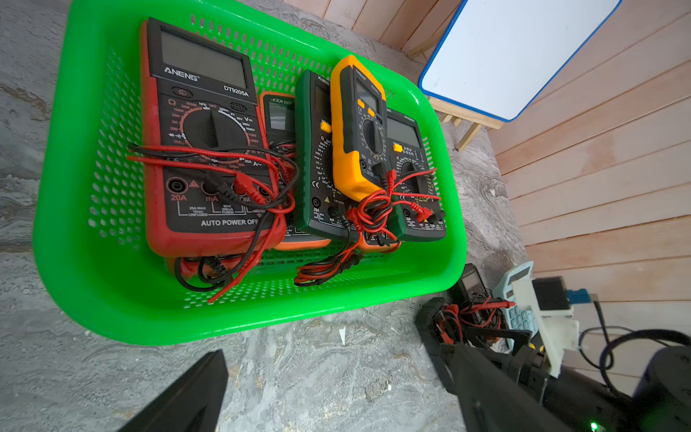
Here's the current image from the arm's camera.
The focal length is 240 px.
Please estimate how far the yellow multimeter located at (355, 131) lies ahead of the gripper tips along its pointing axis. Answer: Approx. 6.8 in.
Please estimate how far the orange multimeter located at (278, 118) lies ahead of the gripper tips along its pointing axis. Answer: Approx. 9.0 in.
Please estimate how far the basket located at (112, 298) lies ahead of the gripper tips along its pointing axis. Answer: Approx. 1.6 in.
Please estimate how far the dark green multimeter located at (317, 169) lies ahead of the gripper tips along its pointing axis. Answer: Approx. 6.5 in.
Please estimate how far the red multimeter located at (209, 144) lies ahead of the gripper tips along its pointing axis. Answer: Approx. 4.6 in.
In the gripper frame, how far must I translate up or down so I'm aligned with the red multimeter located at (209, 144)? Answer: 2.2 in up.
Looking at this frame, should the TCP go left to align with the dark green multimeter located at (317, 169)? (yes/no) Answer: Yes.
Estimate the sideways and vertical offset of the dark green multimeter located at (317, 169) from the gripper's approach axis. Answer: 0.8 in to the left; 1.0 in up.
